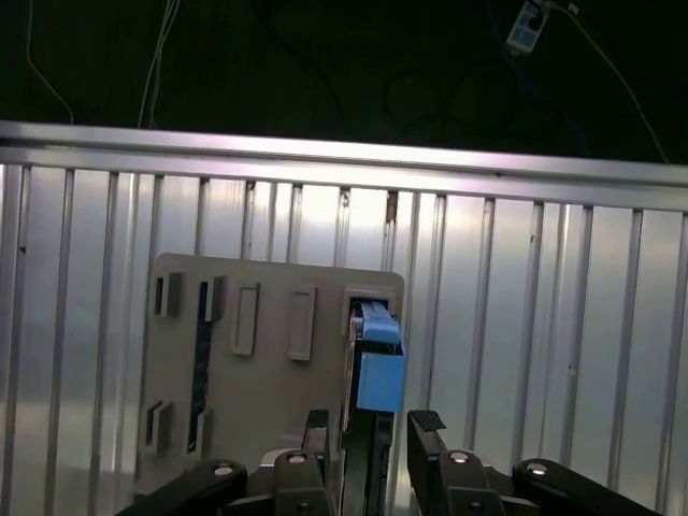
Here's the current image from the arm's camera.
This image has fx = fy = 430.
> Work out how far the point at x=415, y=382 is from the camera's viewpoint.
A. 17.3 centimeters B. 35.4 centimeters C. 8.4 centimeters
B
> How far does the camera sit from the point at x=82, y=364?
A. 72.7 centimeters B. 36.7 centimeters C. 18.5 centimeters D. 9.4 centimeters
B
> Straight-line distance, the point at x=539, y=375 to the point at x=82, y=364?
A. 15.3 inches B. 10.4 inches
A
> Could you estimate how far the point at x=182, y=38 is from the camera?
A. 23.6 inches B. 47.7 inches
B
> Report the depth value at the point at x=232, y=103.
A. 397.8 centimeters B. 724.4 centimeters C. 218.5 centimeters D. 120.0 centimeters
D
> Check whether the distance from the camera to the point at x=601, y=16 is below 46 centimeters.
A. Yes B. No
B
